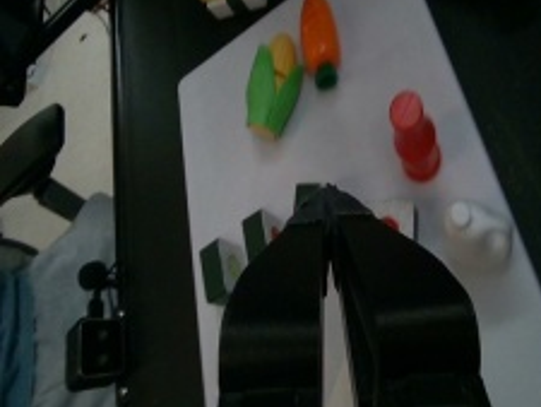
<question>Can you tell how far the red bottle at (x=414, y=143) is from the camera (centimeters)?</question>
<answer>28.3cm</answer>
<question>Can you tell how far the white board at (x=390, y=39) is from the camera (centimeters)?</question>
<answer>39.9cm</answer>
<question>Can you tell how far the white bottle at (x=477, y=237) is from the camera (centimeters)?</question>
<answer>27.3cm</answer>
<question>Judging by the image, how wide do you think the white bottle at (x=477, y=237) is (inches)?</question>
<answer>1.7in</answer>
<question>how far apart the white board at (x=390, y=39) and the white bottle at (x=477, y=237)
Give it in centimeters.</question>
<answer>19.0cm</answer>
